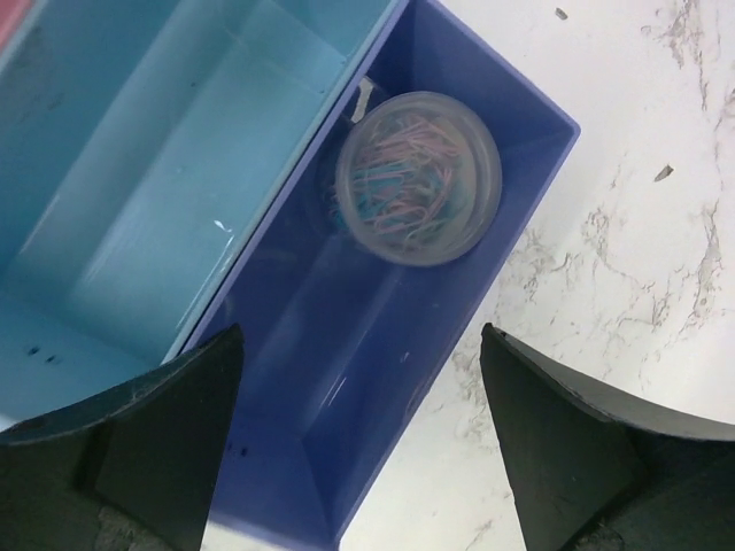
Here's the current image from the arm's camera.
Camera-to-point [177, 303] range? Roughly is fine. 19 cm
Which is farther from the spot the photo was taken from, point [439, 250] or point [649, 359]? point [649, 359]
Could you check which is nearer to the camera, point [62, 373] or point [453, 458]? point [62, 373]
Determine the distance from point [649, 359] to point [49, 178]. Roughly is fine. 31 cm
